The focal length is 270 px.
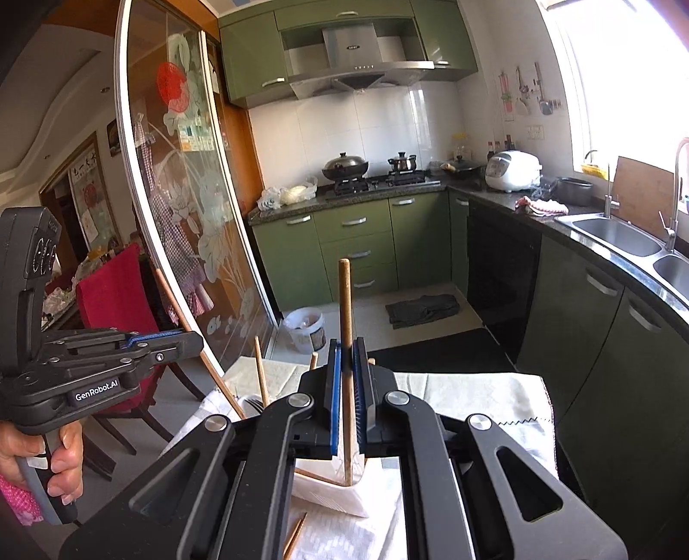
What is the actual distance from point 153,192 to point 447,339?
157.8 centimetres

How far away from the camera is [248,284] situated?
1.500m

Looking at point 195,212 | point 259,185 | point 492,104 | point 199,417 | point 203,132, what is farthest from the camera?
point 259,185

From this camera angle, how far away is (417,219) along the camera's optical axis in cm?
158.6

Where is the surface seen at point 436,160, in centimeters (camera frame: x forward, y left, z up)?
(189.3, -76.2, 100.6)

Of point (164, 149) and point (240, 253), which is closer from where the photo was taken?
point (164, 149)

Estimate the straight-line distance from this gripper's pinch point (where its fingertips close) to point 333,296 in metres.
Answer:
1.723

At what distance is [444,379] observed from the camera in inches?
15.49

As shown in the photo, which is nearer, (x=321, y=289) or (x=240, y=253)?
(x=240, y=253)

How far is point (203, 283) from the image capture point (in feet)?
3.276

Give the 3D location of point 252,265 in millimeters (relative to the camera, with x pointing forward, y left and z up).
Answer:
(1589, 557, 118)

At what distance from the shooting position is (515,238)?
35.29 inches

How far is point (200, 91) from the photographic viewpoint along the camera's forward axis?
3.256 feet

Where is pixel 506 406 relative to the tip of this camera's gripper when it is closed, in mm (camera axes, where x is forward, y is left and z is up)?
(182, -244, -146)

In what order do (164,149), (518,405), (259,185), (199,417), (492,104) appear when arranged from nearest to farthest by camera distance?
1. (518,405)
2. (199,417)
3. (164,149)
4. (492,104)
5. (259,185)

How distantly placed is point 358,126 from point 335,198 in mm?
743

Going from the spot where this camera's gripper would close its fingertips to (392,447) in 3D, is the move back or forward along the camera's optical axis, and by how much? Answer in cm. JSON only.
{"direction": "back", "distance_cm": 6.4}

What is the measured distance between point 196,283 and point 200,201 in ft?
1.282

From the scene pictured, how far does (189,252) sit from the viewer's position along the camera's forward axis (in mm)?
924

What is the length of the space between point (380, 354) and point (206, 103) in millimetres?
1741

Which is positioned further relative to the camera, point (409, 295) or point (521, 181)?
point (409, 295)

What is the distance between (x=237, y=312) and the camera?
1281mm

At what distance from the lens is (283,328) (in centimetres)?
184.0

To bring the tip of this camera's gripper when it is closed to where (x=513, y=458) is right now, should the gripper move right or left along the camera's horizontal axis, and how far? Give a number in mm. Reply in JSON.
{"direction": "right", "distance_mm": 45}

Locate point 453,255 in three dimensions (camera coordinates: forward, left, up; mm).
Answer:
(1687, -751, 196)

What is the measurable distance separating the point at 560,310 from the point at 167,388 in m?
2.174

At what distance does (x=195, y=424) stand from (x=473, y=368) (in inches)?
48.54
